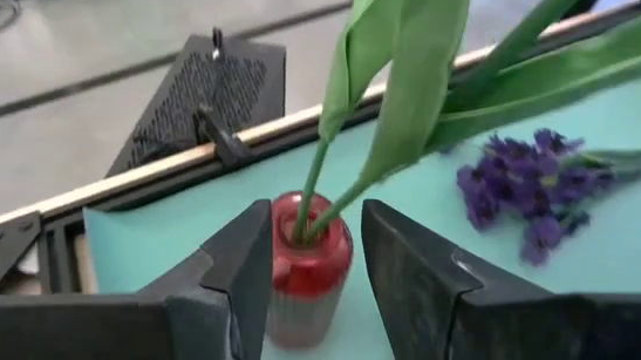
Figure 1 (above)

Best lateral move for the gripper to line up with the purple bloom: right.
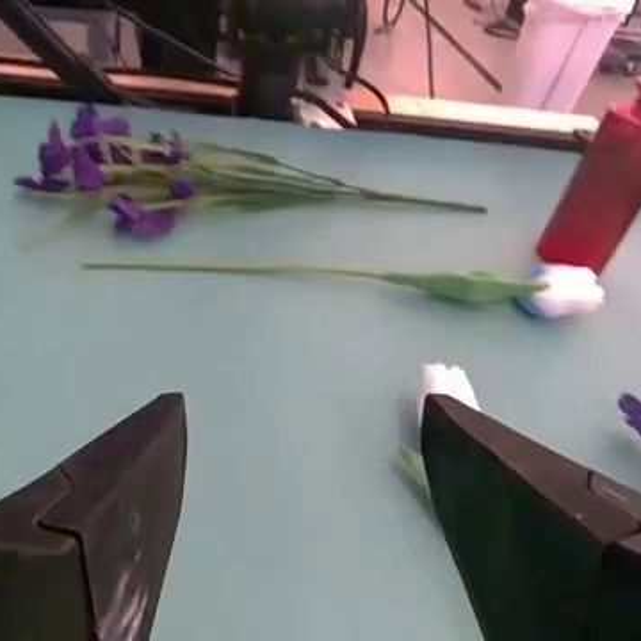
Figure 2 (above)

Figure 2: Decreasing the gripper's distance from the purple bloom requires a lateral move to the left.
